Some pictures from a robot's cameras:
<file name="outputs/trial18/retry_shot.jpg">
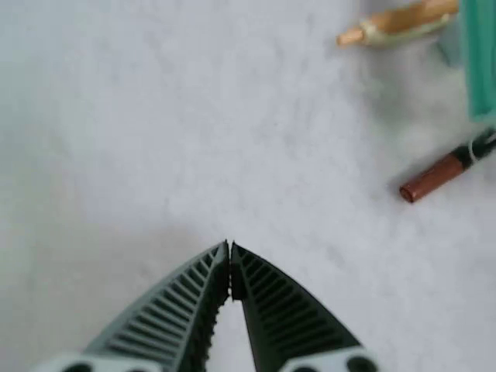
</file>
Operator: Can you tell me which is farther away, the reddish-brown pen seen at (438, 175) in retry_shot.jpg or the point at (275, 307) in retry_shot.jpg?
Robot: The reddish-brown pen seen at (438, 175) in retry_shot.jpg.
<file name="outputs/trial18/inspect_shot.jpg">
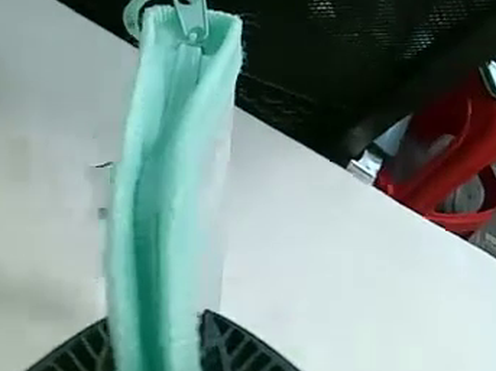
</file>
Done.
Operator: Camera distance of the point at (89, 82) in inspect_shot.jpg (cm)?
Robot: I'd say 34.0cm.
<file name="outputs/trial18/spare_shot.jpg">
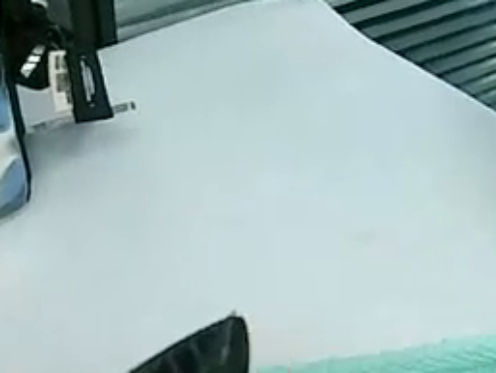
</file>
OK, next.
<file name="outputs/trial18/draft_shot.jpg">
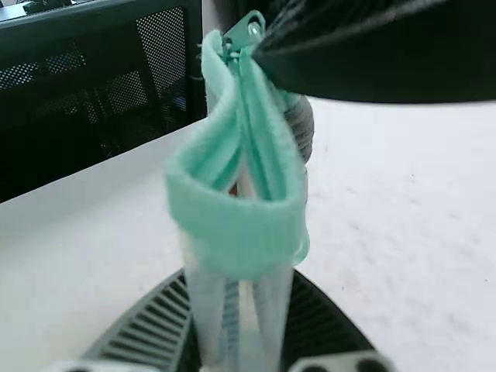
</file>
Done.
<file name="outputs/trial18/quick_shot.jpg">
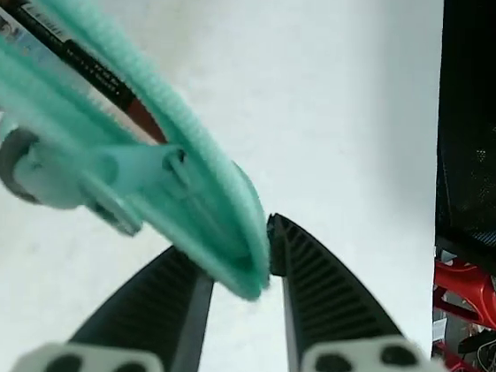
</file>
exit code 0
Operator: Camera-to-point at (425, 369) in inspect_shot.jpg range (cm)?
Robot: I'd say 35.2cm.
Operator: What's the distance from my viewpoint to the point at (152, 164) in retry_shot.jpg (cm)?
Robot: Looks like 21.5cm.
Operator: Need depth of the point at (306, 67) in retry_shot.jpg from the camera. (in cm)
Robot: Close to 21.8cm.
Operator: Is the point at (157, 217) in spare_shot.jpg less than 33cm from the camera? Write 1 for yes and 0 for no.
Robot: 0
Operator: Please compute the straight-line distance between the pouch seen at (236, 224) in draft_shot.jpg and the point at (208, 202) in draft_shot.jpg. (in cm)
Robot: About 1.2cm, straight-line.
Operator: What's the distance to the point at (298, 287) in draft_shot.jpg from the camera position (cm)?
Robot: I'd say 15.2cm.
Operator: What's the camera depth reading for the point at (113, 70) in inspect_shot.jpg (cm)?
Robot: Estimated at 35.0cm.
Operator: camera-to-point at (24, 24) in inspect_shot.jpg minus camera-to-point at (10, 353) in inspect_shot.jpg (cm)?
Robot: Roughly 7.1cm farther from the camera.
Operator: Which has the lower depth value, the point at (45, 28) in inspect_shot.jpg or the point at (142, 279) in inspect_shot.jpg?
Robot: Looks like the point at (142, 279) in inspect_shot.jpg.
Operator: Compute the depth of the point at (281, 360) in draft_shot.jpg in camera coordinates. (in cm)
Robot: That's 13.0cm.
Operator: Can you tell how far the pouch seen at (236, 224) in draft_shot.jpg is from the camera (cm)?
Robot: 11.6cm, roughly.
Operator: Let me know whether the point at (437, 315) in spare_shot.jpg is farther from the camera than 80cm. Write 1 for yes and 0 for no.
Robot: 0
